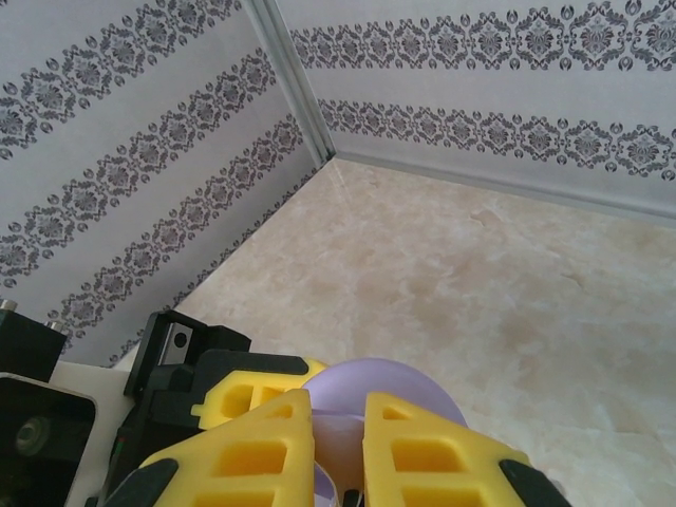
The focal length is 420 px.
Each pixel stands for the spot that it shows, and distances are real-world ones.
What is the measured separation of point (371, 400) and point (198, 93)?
28.17 inches

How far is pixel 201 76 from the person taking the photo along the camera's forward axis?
68.1cm

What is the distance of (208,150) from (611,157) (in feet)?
2.01

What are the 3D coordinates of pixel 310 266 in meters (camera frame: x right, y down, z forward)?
(-0.044, 0.014, 0.652)

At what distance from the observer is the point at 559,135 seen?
1.764 feet

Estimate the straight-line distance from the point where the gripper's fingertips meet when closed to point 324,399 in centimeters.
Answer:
1.0

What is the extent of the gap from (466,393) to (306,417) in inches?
15.72

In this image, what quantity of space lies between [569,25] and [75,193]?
26.50 inches

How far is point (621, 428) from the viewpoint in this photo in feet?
1.20

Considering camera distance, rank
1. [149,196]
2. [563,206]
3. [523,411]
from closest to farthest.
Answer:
[523,411]
[563,206]
[149,196]

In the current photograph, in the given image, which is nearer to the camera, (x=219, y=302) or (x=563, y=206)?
(x=563, y=206)

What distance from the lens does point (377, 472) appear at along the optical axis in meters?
0.06

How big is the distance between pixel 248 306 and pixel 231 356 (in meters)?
0.51

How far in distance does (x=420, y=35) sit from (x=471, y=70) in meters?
0.09

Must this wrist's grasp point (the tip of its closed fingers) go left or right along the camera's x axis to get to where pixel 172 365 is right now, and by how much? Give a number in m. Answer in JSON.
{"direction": "left", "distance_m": 0.059}

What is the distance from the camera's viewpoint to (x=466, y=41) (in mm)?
533

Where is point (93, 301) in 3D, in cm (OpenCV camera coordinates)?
(-39.6, 7.1, 66.8)

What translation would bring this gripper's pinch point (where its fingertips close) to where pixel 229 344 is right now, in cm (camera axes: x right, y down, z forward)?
(-4.7, 0.2, 8.5)

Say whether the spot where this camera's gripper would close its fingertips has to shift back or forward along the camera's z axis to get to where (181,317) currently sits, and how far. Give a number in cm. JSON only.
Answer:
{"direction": "forward", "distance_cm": 7.5}

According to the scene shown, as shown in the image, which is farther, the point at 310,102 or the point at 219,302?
the point at 310,102

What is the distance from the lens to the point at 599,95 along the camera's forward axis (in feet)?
1.55

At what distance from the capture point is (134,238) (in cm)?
68.5

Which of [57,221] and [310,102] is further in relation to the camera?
[310,102]

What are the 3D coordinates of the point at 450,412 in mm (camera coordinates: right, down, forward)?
(27, 38, 101)

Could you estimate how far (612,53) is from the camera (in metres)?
0.43

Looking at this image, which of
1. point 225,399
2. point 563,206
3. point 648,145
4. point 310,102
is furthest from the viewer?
point 310,102

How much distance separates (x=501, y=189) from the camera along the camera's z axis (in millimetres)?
631
